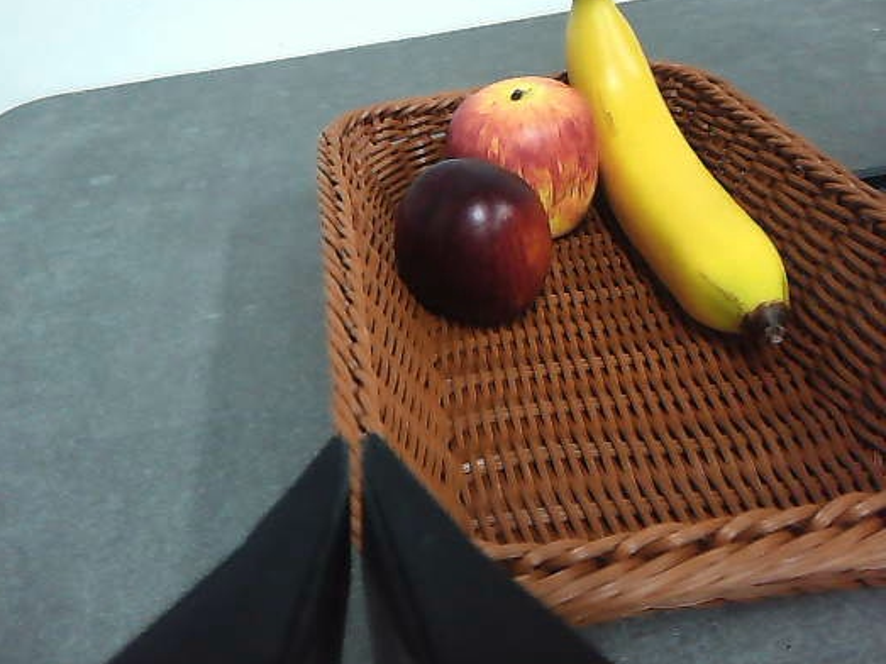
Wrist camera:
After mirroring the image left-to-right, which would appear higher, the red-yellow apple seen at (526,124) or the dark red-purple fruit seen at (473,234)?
the red-yellow apple

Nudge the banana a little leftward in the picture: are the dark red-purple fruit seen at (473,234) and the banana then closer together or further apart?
closer together

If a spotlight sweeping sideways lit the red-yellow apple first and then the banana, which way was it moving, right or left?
right

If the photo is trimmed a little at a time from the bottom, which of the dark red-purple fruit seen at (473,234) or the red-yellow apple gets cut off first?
the dark red-purple fruit

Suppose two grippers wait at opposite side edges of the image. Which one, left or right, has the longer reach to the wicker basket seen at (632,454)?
left

